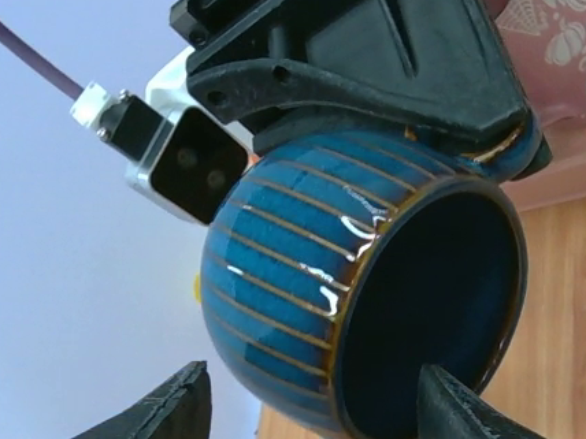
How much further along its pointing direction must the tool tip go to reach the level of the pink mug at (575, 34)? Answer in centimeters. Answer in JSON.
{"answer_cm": 25.5}
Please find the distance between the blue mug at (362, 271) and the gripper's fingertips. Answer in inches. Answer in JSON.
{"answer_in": 1.5}
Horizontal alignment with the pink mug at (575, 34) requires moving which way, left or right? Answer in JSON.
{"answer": "right"}
